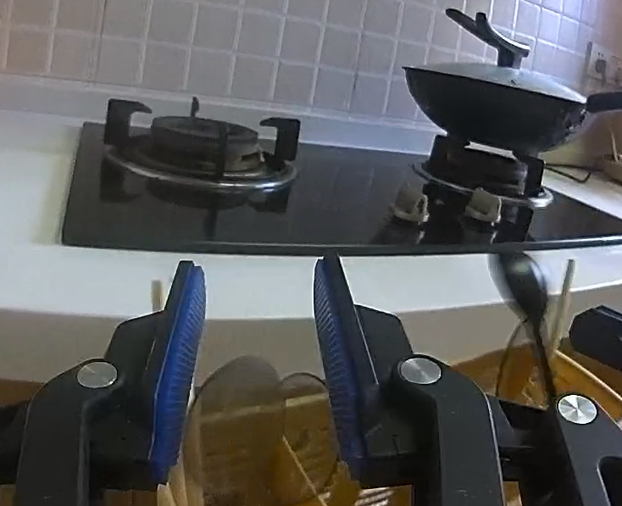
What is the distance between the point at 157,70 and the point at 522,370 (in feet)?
2.391

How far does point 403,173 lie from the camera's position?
72.3 cm

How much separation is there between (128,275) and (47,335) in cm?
7.1

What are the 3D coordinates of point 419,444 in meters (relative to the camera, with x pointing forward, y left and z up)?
(0.076, -0.017, -0.030)

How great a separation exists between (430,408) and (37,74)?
0.821m

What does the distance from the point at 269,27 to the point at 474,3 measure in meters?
0.444

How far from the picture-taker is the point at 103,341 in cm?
27.1

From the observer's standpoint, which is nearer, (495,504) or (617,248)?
(495,504)

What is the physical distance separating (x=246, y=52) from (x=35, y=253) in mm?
613

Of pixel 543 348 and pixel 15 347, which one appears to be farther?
pixel 15 347

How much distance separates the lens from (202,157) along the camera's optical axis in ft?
1.740

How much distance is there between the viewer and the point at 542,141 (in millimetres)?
648

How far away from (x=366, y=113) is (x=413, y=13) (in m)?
0.213

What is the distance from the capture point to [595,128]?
1.125 m

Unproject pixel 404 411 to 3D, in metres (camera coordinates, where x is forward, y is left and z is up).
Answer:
(0.082, -0.015, -0.026)

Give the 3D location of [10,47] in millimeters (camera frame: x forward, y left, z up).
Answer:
(666, 467, 303)

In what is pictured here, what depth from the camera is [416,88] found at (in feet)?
2.309

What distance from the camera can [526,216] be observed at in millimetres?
619

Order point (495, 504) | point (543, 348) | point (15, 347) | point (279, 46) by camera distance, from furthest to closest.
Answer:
point (279, 46)
point (15, 347)
point (543, 348)
point (495, 504)

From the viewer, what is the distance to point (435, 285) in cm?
39.2

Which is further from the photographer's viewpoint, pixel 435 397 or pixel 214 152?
pixel 214 152

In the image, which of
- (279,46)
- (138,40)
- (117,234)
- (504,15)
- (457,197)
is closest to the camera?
(117,234)

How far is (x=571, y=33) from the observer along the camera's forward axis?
1.062 metres
